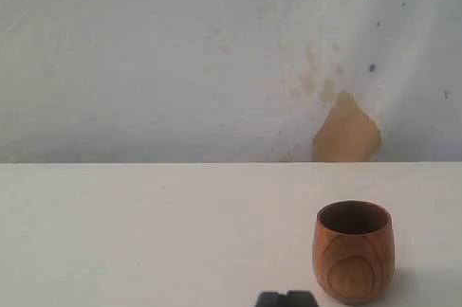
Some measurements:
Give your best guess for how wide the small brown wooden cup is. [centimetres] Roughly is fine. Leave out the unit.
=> 7
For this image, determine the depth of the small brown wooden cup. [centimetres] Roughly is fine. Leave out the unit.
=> 39
